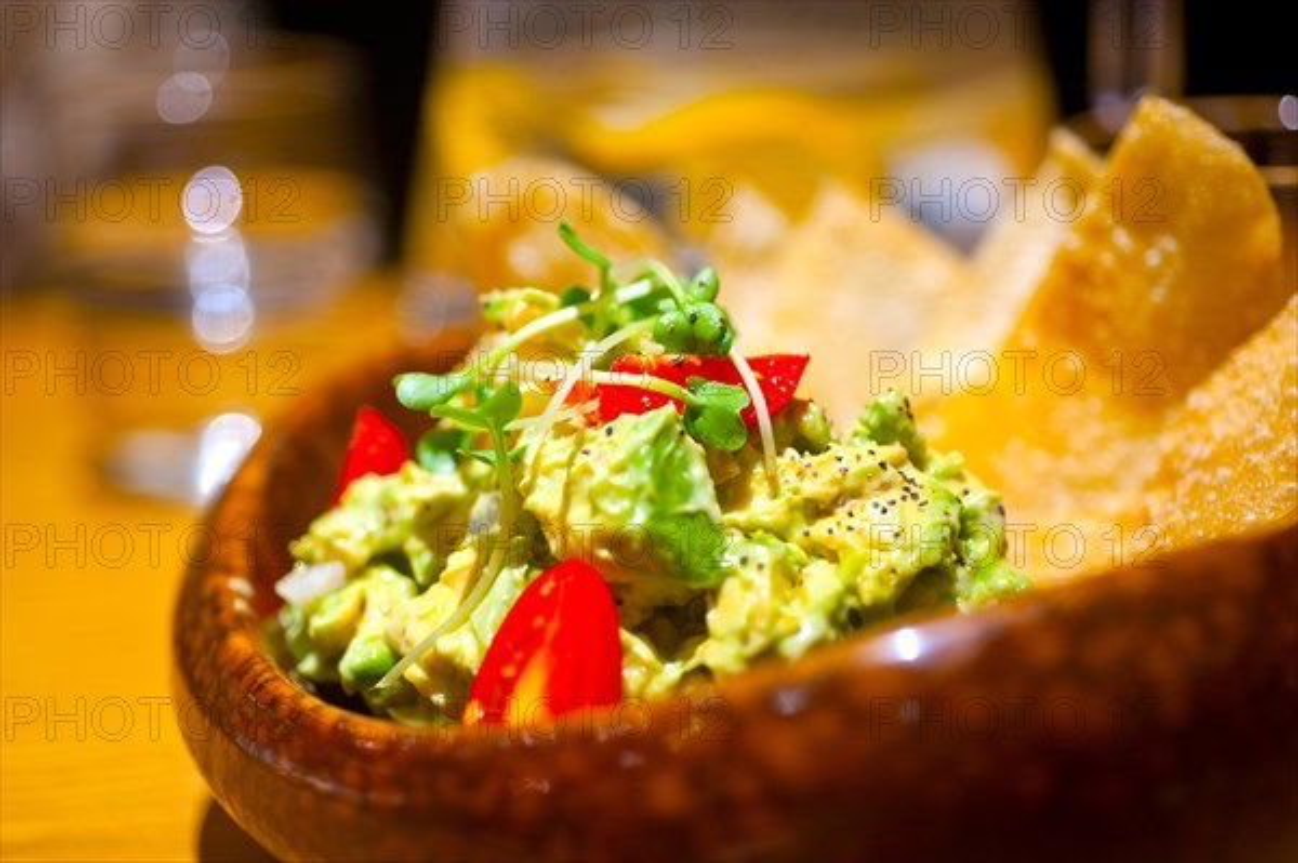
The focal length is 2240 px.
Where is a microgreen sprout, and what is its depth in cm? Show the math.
Pixel: (498, 459)
Endpoints: (392, 682), (507, 381)
Apparent span = √((507 − 392)² + (682 − 381)²) = 322 px
Real span ≈ 4.3 cm
Depth = focal length × real span / apparent span = 2240 × 4.3 / 322 = 29.9 cm
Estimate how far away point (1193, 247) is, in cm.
34.1
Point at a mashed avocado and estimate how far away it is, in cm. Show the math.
Pixel: (637, 515)
Endpoints: (293, 548), (987, 489)
Apparent span = √((987 − 293)² + (548 − 489)²) = 697 px
Real span ≈ 9.1 cm
Depth = focal length × real span / apparent span = 2240 × 9.1 / 697 = 29.2 cm
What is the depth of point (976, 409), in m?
0.36
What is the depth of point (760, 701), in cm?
24.2
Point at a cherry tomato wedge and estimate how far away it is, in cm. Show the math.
Pixel: (704, 368)
Endpoints: (583, 394), (801, 375)
Apparent span = √((801 − 583)² + (394 − 375)²) = 219 px
Real span ≈ 3.0 cm
Depth = focal length × real span / apparent span = 2240 × 3.0 / 219 = 30.7 cm
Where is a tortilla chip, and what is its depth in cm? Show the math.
Pixel: (1121, 334)
Endpoints: (1026, 563), (1225, 139)
Apparent span = √((1225 − 1026)² + (563 − 139)²) = 468 px
Real span ≈ 7.3 cm
Depth = focal length × real span / apparent span = 2240 × 7.3 / 468 = 34.9 cm
